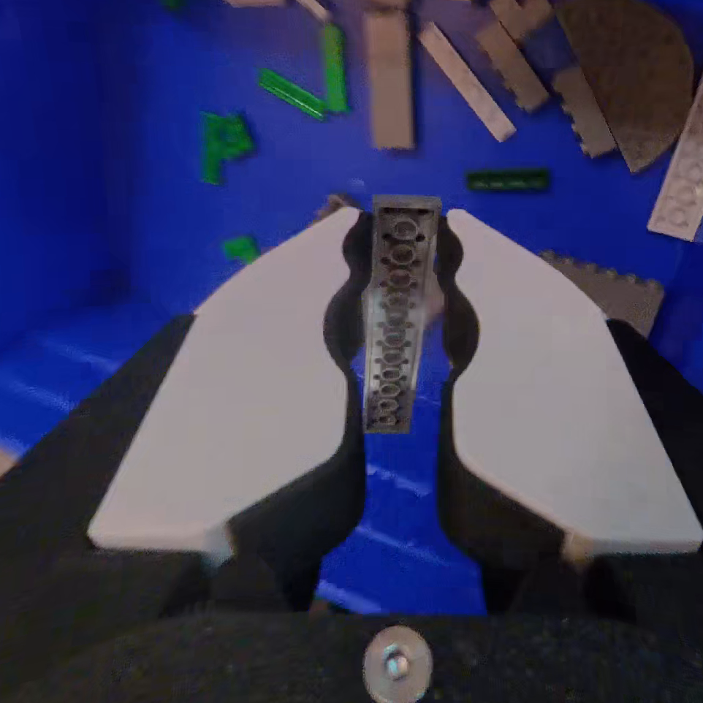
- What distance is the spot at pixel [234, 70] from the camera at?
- 24.2 cm
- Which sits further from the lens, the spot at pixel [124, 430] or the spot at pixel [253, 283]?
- The spot at pixel [253, 283]
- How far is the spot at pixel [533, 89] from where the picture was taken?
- 19.1 cm
